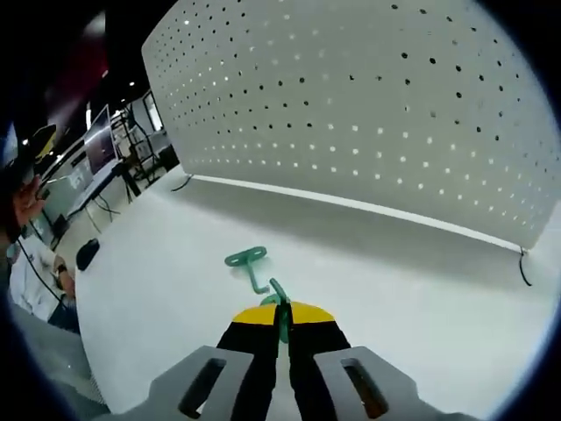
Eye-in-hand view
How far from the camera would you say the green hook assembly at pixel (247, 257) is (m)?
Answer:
Roughly 0.181 m.
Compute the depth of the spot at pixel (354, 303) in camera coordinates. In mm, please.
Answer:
136 mm or so.
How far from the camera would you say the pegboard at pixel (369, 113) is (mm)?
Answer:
140 mm.
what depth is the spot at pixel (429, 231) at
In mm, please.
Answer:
166 mm from the camera.
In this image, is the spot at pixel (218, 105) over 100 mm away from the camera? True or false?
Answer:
true
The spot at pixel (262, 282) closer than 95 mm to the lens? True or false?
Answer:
false
